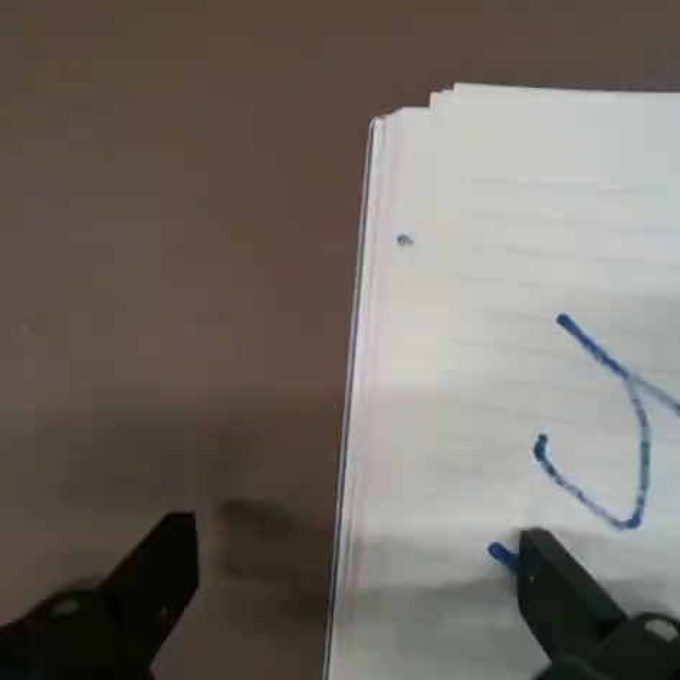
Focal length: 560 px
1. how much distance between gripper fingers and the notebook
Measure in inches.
3
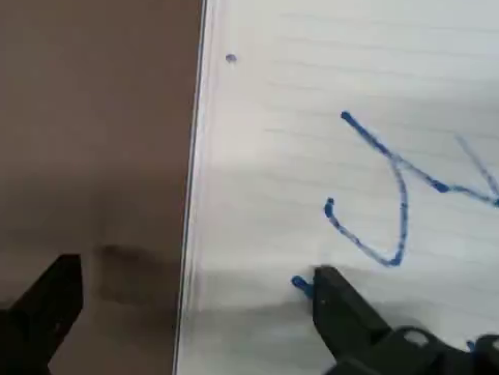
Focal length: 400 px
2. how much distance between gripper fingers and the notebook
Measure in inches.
3
